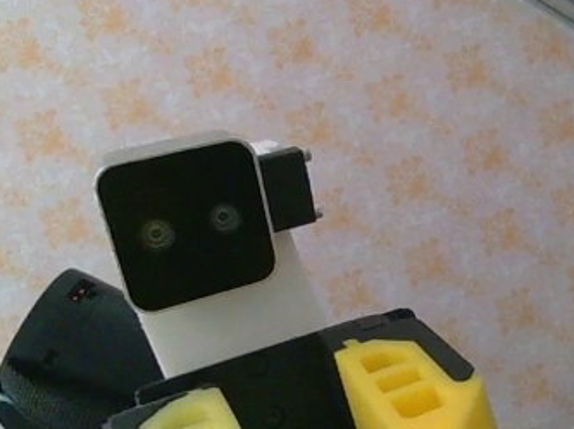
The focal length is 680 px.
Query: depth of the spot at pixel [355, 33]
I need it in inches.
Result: Approximately 29.4 inches.
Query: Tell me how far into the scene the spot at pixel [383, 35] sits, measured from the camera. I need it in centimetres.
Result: Roughly 74.7 centimetres.
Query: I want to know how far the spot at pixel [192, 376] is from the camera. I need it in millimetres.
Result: Approximately 184 millimetres.
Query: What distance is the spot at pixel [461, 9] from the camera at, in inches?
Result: Around 29.3 inches.
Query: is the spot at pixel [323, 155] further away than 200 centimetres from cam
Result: no
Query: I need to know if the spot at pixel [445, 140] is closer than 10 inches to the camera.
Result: no
